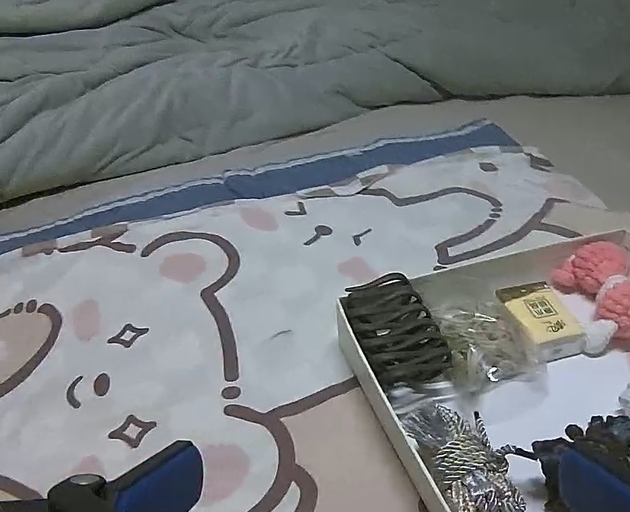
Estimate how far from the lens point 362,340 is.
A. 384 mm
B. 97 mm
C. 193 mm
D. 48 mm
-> A.
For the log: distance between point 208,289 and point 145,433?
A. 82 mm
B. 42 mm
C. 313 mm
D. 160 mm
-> D.
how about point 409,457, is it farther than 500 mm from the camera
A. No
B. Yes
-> A.
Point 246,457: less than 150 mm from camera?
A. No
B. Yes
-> A.
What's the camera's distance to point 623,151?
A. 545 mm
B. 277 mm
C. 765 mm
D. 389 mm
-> C.
